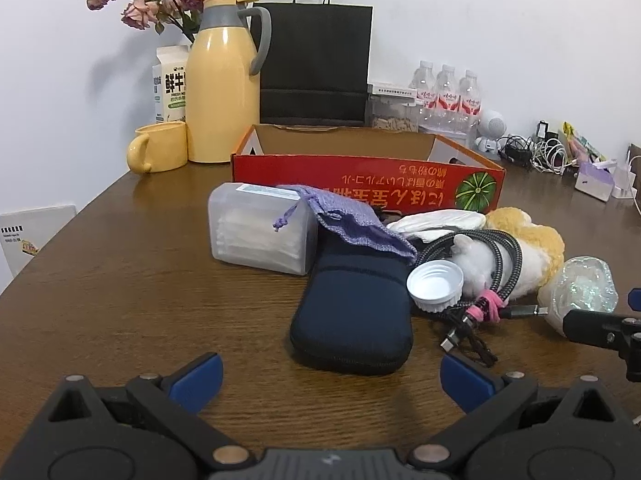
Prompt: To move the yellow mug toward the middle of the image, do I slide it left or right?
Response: Right.

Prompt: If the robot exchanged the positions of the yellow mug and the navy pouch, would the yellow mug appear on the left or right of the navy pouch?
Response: Right.

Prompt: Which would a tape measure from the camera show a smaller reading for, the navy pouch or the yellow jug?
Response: The navy pouch.

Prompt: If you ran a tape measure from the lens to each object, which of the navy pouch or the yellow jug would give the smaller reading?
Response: The navy pouch.

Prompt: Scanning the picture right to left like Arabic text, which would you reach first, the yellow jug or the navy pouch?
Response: The navy pouch.

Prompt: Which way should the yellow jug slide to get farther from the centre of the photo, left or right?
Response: Left.

